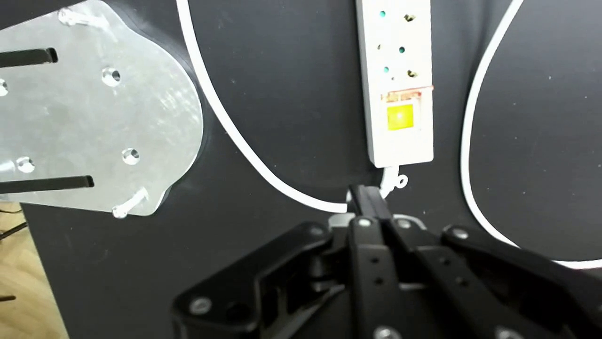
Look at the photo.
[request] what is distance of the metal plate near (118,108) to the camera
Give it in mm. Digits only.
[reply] 300
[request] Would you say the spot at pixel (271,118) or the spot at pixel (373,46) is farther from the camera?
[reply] spot at pixel (271,118)
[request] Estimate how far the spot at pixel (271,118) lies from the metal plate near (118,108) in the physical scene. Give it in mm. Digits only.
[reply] 133
